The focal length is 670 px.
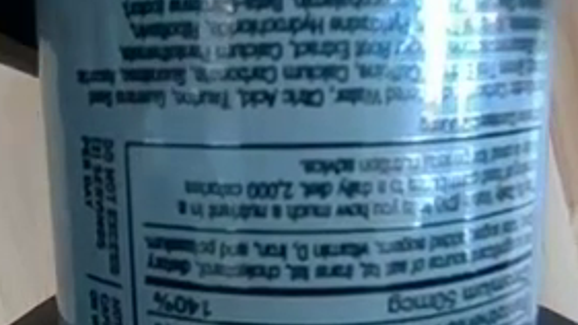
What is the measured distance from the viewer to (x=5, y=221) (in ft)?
0.649

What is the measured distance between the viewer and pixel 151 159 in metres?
0.060

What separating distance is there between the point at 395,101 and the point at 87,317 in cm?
3.7

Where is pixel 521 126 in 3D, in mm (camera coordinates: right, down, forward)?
(22, -3, 68)

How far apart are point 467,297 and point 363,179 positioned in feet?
0.055

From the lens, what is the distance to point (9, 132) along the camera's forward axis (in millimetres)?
199

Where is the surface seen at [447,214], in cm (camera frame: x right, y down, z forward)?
(1.4, 0.5, 6.3)

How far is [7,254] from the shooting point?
0.197 m

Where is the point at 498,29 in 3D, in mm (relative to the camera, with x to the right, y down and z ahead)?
(19, -12, 64)

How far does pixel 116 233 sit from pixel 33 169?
0.493ft

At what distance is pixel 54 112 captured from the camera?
6.7 centimetres

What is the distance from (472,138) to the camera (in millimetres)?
64

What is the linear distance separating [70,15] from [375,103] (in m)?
0.030

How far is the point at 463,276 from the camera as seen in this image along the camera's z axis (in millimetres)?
65

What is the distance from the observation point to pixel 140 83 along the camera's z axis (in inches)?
2.34

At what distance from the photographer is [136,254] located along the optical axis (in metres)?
0.061
